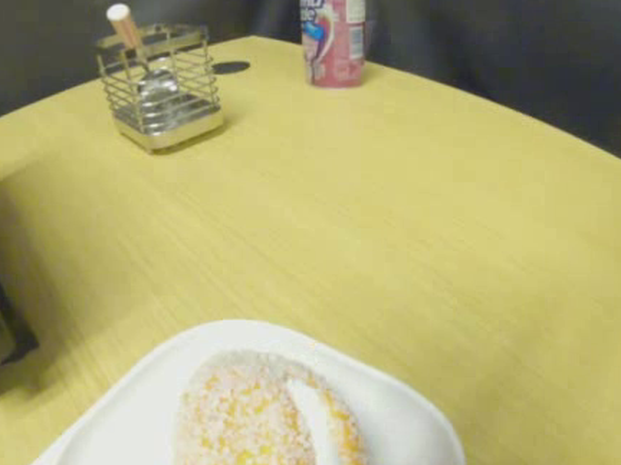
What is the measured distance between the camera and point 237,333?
191 mm

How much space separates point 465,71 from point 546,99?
0.16 m

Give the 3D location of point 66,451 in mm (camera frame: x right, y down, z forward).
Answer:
(-94, 94, 144)

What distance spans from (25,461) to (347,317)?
160mm

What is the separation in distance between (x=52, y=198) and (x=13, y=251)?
0.217ft

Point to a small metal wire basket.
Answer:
[161,92]

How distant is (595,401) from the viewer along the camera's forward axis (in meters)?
0.16

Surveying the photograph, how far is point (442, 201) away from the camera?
27.9 centimetres

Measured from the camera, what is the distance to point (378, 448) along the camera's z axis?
0.473 ft

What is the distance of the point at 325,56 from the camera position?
424 millimetres

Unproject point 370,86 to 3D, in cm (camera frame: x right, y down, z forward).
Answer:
(6.1, -17.2, 45.9)

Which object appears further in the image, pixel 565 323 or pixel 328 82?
pixel 328 82

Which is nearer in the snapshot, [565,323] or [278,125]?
[565,323]

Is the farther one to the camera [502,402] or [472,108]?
[472,108]

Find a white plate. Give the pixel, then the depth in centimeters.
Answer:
[420, 437], 14.6 centimeters

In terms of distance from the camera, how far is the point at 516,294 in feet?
0.69

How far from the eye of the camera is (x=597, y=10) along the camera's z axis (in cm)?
55.7

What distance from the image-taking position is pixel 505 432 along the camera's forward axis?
5.93 inches

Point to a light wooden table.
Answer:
[499,243]

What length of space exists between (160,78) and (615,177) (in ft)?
1.16

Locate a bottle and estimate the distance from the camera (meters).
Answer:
(332, 13), 0.392 meters
